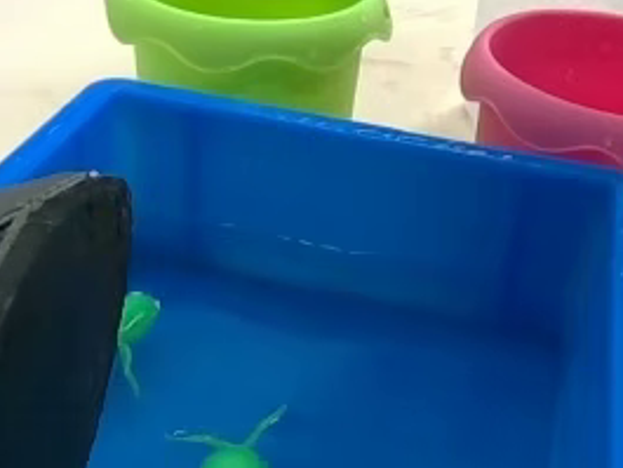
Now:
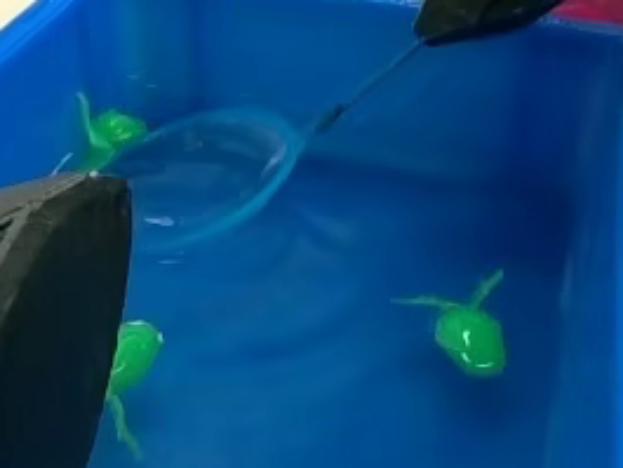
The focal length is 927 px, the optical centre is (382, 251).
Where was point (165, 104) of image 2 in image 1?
[161, 227]
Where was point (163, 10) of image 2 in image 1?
[163, 138]
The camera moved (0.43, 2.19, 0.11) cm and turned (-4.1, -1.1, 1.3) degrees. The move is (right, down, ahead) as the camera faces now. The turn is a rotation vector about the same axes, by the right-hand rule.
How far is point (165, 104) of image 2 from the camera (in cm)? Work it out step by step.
In image 1: (161, 227)
Lens distortion: small
With the camera's turn undone = (161, 227) rotated by (4.1, 1.1, -1.3) degrees = (178, 165)
Parallax in y = 165 − 104 = 61 px
Pixels from centre = 165 − 251 = -86 px
Depth = (focal length × move down − pixels from centre × move ahead) / parallax = (927 × 2.19 − (-86) × 0.11) / 61 = (2030.13 − (-9.46)) / 61 = 2039.59 / 61 = 33.4 cm
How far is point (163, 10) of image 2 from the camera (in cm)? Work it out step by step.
In image 1: (163, 138)
Lens distortion: small
With the camera's turn undone = (163, 138) rotated by (4.1, 1.1, -1.3) degrees = (176, 75)
Parallax in y = 75 − 10 = 65 px
Pixels from centre = 75 − 251 = -176 px
Depth = (focal length × move down − pixels from centre × move ahead) / parallax = (927 × 2.19 − (-176) × 0.11) / 65 = (2030.13 − (-19.36)) / 65 = 2049.49 / 65 = 31.5 cm
